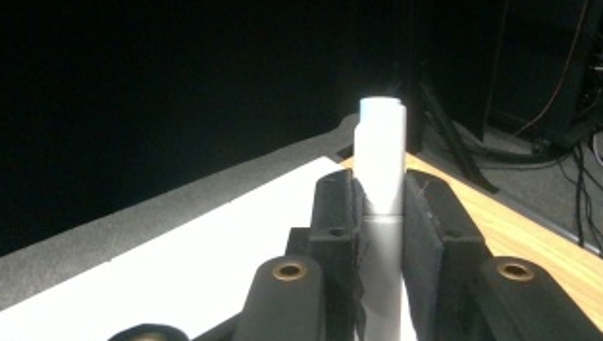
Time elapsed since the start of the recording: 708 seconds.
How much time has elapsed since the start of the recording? A total of 708 seconds has elapsed since the start of the recording.
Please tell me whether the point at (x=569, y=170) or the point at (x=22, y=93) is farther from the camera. The point at (x=569, y=170)
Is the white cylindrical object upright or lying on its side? The white cylindrical object is upright.
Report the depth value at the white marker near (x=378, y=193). 0.09 metres
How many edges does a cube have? A cube has twelve edges.
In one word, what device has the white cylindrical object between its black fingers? Gripper
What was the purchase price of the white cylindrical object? The photo cannot show this.
